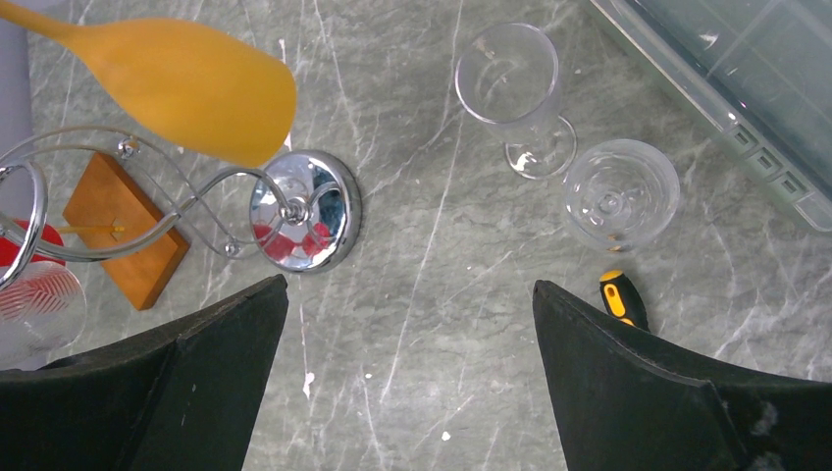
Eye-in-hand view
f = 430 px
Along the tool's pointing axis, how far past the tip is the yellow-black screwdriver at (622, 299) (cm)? about 11.2 centimetres
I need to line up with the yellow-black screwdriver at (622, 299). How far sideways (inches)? 7.0 inches right
